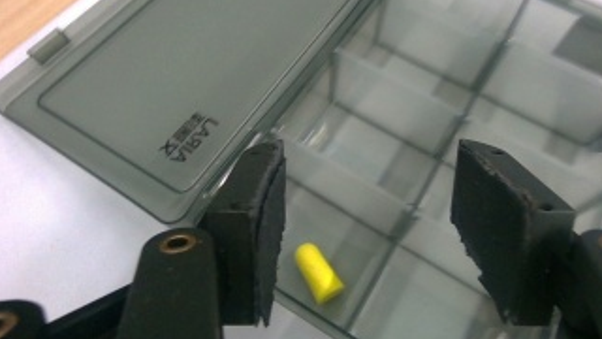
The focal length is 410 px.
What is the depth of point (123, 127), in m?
0.202
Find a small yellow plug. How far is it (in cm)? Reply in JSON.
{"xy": [322, 279], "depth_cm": 16.5}
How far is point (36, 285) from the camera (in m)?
0.173
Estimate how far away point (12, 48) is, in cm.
25.2
